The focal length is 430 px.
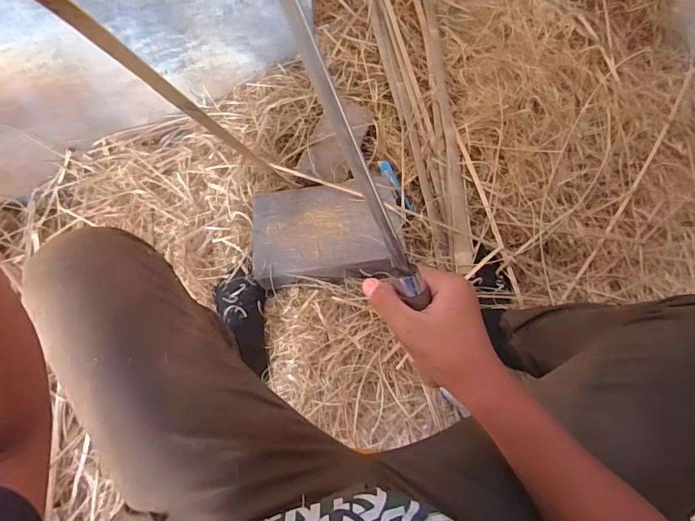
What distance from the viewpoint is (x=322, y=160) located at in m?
0.871

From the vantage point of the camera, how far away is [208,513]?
40.8 centimetres

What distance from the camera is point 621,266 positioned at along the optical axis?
800 mm

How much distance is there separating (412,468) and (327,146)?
618 mm

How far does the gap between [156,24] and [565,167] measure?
79.7 centimetres

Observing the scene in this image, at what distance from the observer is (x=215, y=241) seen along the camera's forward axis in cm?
84.9

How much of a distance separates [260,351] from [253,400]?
0.353 meters

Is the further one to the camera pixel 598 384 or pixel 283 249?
pixel 283 249

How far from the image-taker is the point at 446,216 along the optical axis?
0.845m

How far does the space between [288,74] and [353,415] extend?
0.713 m

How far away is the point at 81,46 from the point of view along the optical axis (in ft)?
2.346

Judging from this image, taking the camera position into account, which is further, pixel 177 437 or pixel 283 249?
pixel 283 249

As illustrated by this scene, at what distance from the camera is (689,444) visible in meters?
0.385

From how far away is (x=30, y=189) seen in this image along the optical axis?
0.898 metres

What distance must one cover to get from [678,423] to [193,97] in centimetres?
94.7

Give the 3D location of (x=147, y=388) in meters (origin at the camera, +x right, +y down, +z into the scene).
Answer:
(-0.183, 0.115, 0.404)

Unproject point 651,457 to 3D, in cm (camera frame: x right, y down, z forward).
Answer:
(26.5, 17.1, 39.2)

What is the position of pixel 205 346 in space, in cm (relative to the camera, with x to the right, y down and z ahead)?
(-14.6, 8.6, 45.0)

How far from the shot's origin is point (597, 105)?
2.567 ft

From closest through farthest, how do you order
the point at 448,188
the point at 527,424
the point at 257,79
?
the point at 527,424
the point at 448,188
the point at 257,79

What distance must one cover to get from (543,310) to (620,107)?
0.486 m

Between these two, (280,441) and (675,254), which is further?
(675,254)

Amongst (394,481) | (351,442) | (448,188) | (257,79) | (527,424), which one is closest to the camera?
(527,424)
